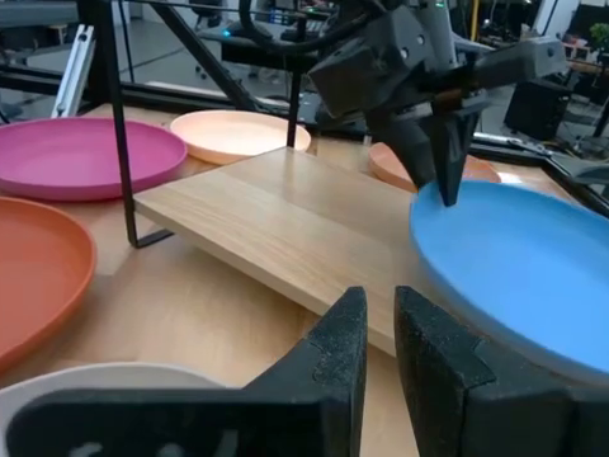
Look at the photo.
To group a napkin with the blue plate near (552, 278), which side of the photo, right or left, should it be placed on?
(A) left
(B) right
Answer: B
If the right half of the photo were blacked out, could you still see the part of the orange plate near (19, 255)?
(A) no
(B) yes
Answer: B
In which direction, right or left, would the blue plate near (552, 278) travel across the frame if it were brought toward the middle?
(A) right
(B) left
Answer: B
